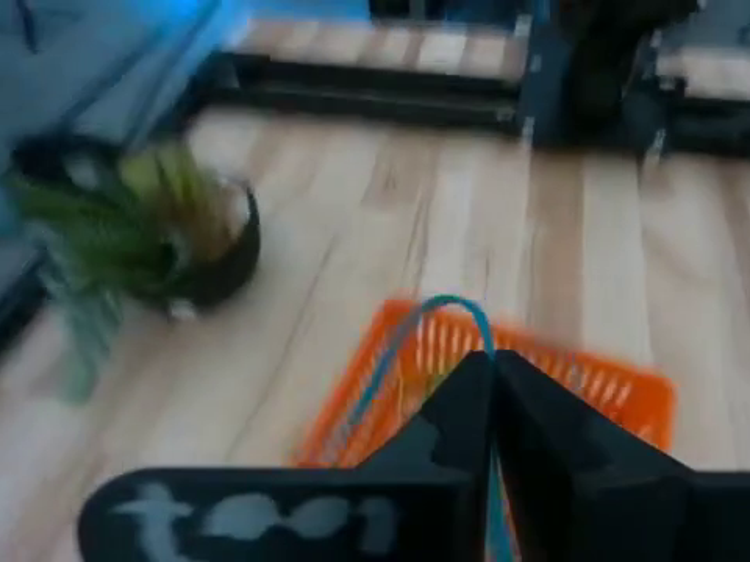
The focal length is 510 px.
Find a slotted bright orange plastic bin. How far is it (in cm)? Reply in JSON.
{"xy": [632, 395], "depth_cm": 25.3}
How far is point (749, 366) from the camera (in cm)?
31.2
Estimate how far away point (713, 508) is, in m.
0.036
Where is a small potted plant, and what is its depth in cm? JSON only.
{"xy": [142, 220], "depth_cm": 26.2}
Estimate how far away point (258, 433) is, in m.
0.288
